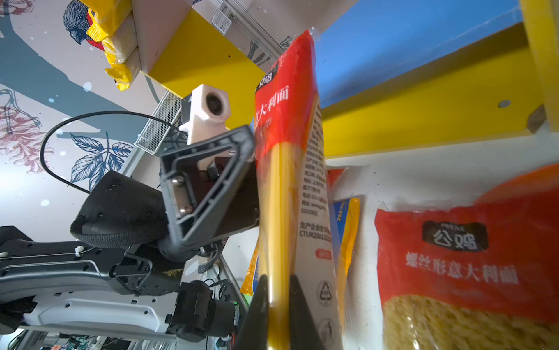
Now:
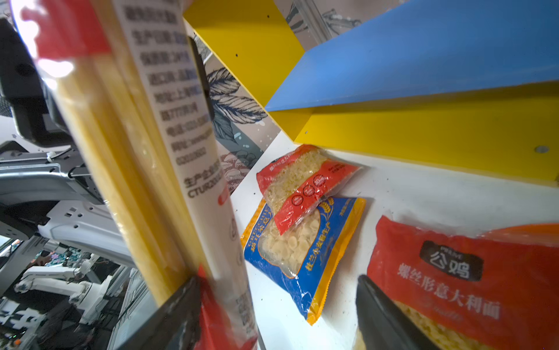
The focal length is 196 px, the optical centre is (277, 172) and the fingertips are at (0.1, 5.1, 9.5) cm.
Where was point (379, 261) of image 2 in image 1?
[385, 257]
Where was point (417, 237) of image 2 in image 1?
[416, 221]
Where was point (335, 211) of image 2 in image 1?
[332, 218]
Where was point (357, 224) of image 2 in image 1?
[357, 226]
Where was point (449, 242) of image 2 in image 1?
[448, 217]
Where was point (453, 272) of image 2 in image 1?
[461, 247]
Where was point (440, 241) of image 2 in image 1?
[438, 218]
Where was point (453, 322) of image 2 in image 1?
[475, 301]
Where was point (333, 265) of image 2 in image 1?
[343, 276]
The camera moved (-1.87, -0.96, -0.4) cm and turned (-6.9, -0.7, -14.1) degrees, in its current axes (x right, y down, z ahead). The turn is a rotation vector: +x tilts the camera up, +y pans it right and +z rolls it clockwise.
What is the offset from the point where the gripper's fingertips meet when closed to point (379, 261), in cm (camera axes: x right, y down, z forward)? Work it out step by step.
Same point in image 1: (385, 257)
Lens distortion: small, but non-square pixels can throw off triangulation
Depth by eye ≈ 23.0 cm
Right of the camera ≈ 11.9 cm
Down from the camera ≈ 9.7 cm
Offset = (right, down, depth) − fingertips = (11.9, 9.7, 23.0) − (0.1, 5.1, 9.5) = (11.8, 4.6, 13.5) cm
Between the fingers? no
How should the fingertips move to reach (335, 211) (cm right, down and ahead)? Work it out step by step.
Same point in image 1: (332, 218)
Lens distortion: small, but non-square pixels can throw off triangulation
Depth by eye ≈ 32.7 cm
Right of the camera ≈ 9.6 cm
Down from the camera ≈ 5.9 cm
Offset = (right, down, depth) − fingertips = (9.6, 5.9, 32.7) − (0.1, 5.1, 9.5) = (9.5, 0.8, 23.2) cm
Between the fingers? no
